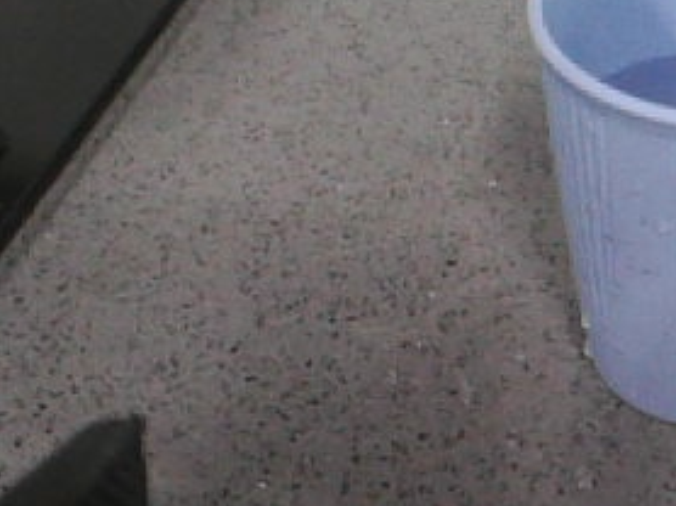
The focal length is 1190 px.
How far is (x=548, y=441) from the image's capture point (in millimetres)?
292

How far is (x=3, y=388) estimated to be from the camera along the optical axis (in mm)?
329

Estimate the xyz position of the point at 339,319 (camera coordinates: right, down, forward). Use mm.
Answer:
(1, 18, 329)

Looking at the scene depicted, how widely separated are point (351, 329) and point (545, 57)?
12.2cm

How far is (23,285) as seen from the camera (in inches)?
14.04

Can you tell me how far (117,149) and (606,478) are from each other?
19.6cm

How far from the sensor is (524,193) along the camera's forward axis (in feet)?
1.166

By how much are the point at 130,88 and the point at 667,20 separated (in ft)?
0.685

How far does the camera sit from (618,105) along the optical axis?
0.212 metres

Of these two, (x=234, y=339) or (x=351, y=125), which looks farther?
(x=351, y=125)

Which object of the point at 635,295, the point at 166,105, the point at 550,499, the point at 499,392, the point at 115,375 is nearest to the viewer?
the point at 635,295

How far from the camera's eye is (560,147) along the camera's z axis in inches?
9.62

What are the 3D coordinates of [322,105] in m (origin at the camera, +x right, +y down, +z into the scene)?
(-0.005, -0.049, 0.399)

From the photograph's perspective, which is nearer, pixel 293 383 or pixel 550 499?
pixel 550 499

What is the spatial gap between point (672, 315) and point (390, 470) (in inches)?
3.21

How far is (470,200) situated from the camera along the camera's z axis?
1.168 feet

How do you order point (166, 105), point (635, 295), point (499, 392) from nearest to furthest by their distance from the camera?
point (635, 295) → point (499, 392) → point (166, 105)

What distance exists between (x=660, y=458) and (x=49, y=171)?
20.6 centimetres

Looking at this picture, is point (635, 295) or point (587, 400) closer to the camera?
point (635, 295)

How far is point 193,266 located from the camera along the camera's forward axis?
352 mm

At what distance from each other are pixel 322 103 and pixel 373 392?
0.410 ft

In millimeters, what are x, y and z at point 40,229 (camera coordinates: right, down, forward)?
(-87, -7, 373)

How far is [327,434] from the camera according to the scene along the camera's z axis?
0.994 ft
